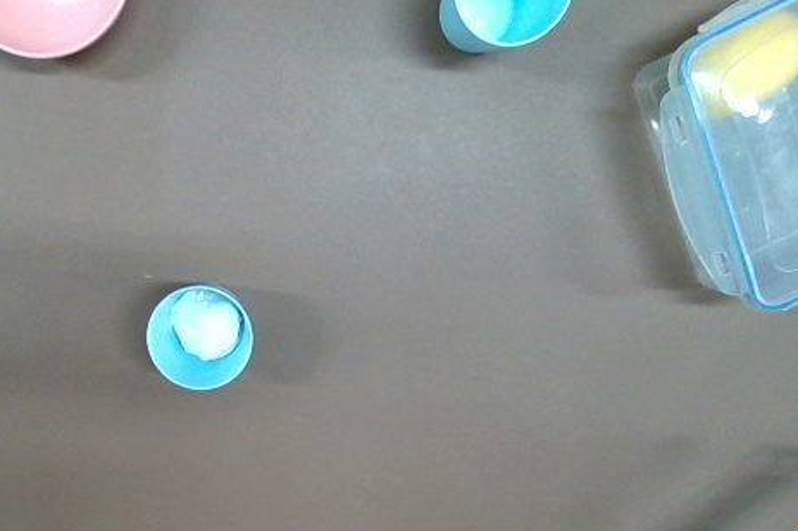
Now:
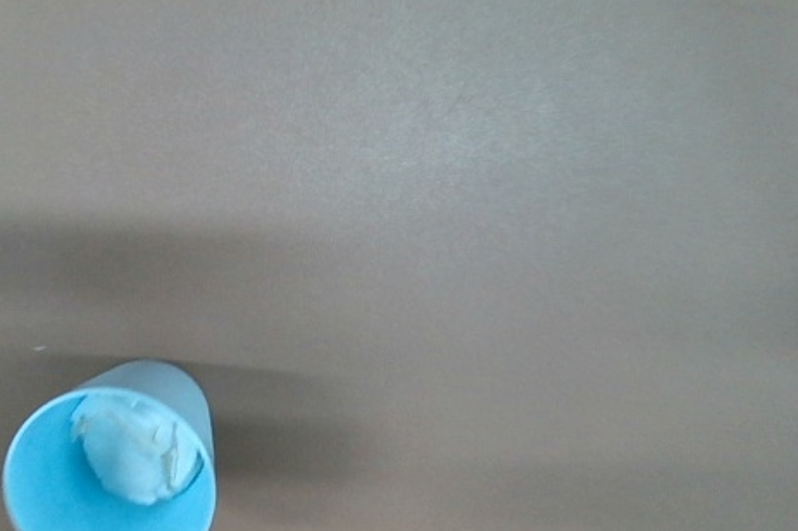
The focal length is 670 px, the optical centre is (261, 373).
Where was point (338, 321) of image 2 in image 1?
[316, 264]
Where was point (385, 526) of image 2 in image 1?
[341, 385]
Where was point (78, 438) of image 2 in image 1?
[169, 326]
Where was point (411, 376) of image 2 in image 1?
[356, 296]
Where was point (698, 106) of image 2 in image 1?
[508, 152]
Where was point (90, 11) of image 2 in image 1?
[187, 93]
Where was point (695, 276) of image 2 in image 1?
[511, 244]
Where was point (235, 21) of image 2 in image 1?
[264, 101]
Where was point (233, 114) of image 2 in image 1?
[262, 149]
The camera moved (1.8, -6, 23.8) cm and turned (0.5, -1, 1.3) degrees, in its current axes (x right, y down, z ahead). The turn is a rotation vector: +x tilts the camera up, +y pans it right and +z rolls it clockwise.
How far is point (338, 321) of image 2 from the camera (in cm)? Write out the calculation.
In image 1: (316, 264)
Lens distortion: small
Without the rotation = (316, 264) rotated by (-0.5, 1, -1.3) degrees = (325, 268)
Disparity in y = 268 - 321 = -53 px
Pixels from centre = 268 - 373 = -105 px
Depth = (focal length × move down - pixels from centre × move ahead) / disparity = (670 × (-6) - (-105) × 23.8) / (-53) = (-4020 - (-2499)) / (-53) = -1521 / (-53) = 28.7 cm
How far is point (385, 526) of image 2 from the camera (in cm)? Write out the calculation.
In image 1: (341, 385)
Lens distortion: small
Without the rotation = (341, 385) rotated by (-0.5, 1, -1.3) degrees = (353, 389)
Disparity in y = 389 - 526 = -137 px
Pixels from centre = 389 - 373 = 16 px
Depth = (focal length × move down - pixels from centre × move ahead) / disparity = (670 × (-6) - 16 × 23.8) / (-137) = (-4020 - 380.8) / (-137) = -4400.8 / (-137) = 32.1 cm
